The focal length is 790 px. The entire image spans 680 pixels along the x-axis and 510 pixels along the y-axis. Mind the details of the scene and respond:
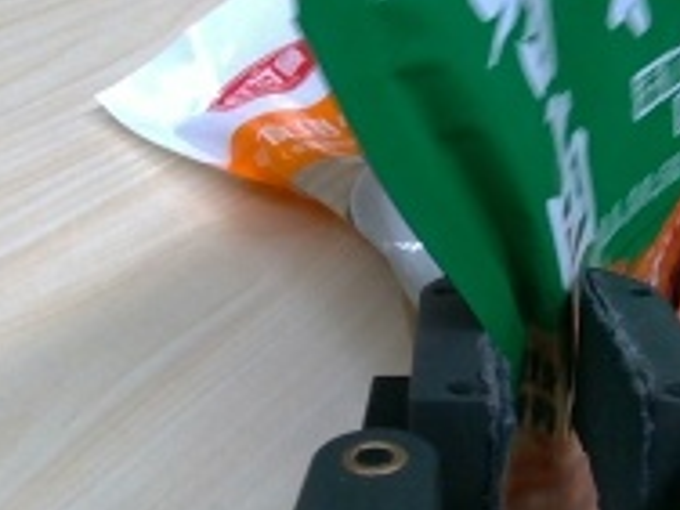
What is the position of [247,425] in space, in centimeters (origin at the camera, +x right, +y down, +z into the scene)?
(-2.3, 4.4, 21.0)

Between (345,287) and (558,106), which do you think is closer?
(558,106)

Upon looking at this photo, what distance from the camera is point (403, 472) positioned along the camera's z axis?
69mm

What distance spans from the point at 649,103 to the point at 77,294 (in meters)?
0.175

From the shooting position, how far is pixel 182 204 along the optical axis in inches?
10.53

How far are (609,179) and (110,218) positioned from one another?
0.590 ft

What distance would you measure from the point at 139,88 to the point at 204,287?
9.7cm

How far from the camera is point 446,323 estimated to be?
0.092 m

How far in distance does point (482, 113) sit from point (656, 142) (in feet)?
0.220

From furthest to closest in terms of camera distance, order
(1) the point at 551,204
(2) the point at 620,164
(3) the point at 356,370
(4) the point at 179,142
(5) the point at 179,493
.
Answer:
(4) the point at 179,142 > (3) the point at 356,370 > (5) the point at 179,493 > (2) the point at 620,164 > (1) the point at 551,204

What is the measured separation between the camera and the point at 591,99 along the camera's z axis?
0.116 m

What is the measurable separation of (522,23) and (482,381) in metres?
0.047

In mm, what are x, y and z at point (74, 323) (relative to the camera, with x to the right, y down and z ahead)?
(-73, 20, 234)

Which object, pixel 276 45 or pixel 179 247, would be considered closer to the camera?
pixel 179 247

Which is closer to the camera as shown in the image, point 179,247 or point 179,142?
point 179,247

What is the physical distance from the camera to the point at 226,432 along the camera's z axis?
208 millimetres

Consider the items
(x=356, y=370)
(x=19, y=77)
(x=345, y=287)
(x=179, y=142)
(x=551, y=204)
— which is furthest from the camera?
(x=19, y=77)

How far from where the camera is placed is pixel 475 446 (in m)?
0.077

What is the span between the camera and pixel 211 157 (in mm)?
277

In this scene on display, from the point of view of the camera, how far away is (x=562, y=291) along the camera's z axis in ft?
0.314

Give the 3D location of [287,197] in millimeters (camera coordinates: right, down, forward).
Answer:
(-16, -19, 270)

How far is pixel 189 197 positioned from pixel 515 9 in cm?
18.7

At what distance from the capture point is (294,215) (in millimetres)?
264
